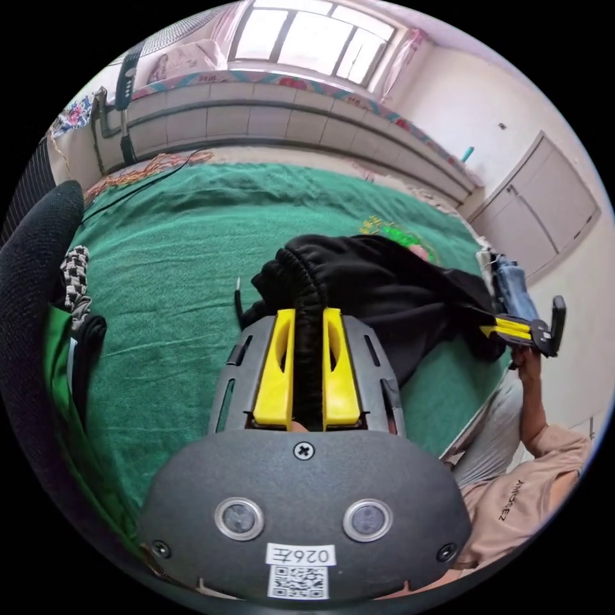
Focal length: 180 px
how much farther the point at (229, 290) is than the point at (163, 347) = 0.073 metres
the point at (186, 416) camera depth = 0.211 metres
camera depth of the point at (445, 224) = 0.815 metres
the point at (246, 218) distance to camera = 0.407 metres
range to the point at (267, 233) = 0.397 metres
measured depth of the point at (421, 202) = 0.805 metres
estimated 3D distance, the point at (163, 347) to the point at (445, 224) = 1.338 metres
